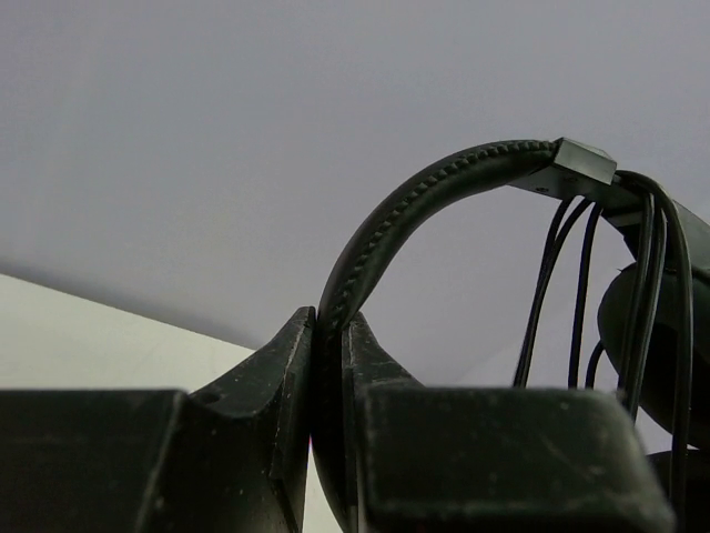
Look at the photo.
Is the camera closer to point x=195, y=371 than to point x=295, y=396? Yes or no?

No.

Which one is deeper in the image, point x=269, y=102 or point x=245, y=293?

Point x=245, y=293 is further.

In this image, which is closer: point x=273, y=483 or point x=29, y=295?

Point x=273, y=483.

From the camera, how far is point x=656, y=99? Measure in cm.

It's 55 cm away.

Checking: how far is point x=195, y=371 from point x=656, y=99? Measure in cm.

About 73 cm, straight-line.

